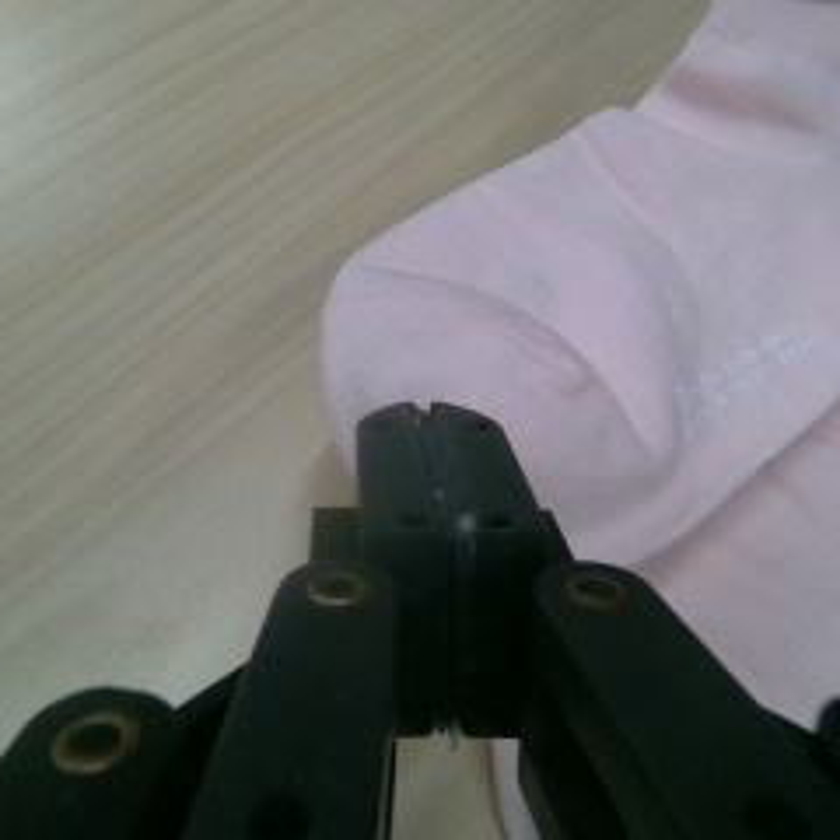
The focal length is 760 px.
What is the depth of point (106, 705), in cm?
6.3
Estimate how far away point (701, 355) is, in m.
0.15
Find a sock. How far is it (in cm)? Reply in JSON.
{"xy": [645, 295], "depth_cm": 14.6}
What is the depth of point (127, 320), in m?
0.18
